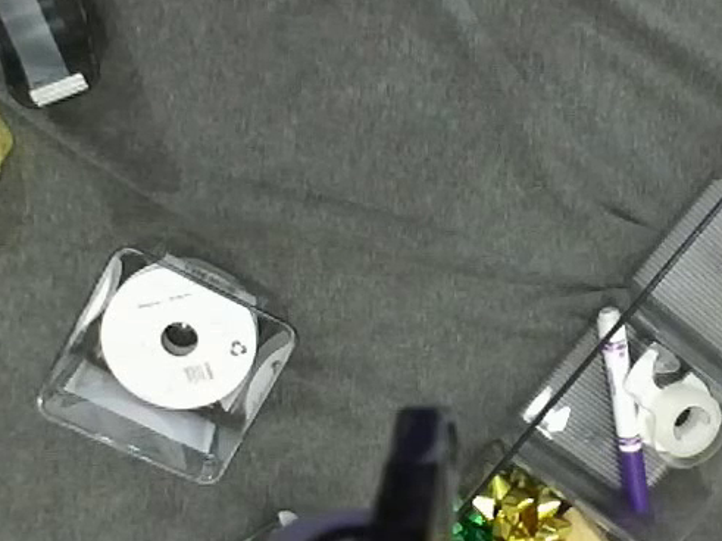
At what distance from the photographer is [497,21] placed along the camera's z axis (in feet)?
1.976

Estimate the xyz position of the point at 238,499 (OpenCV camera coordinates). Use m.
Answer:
(-0.073, 0.141, 0.680)

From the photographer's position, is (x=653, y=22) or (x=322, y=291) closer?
(x=653, y=22)

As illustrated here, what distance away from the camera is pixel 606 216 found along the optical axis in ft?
2.078

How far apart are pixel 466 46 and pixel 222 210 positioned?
0.165 m

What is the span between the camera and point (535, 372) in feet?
2.171

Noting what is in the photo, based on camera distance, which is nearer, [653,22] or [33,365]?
[653,22]

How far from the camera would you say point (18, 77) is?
58.1 centimetres

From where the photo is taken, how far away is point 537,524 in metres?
0.649

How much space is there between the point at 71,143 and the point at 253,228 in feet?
0.340

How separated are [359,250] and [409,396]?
3.83 inches

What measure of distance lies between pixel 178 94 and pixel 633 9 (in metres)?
0.253

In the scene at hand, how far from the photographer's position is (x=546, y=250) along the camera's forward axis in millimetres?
639

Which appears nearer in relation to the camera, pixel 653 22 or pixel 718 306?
pixel 653 22

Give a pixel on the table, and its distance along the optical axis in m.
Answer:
[433,128], 0.619 m

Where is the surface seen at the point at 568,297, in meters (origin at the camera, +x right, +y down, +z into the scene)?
(0.126, 0.016, 0.647)

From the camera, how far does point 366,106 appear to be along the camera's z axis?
615 millimetres

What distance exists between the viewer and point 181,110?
616 mm

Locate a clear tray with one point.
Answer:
(702, 272)
